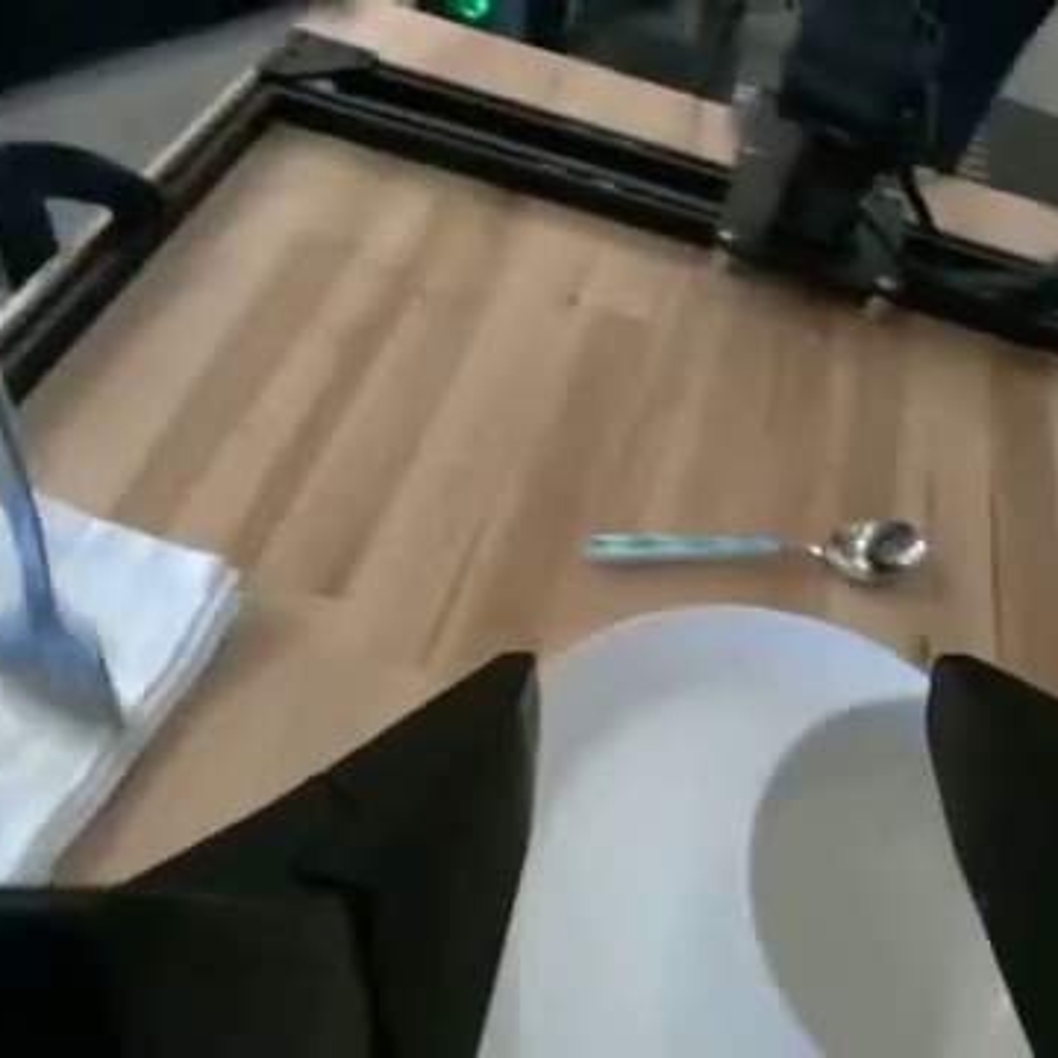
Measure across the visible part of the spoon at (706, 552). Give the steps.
Actual span ~ 18.1 cm
Opposite edges: (583, 552), (924, 552)
Apparent span = 924 - 583 = 341 px
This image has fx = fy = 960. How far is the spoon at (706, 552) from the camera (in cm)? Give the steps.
Distance = focal length * actual span / apparent span = 960 * 18.1 / 341 = 51.0 cm
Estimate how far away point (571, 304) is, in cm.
59.0
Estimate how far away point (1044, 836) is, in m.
0.08
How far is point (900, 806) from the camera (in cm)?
41.6
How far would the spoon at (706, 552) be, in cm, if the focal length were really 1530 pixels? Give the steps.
Distance = focal length * actual span / apparent span = 1530 * 18.1 / 341 = 81.2 cm
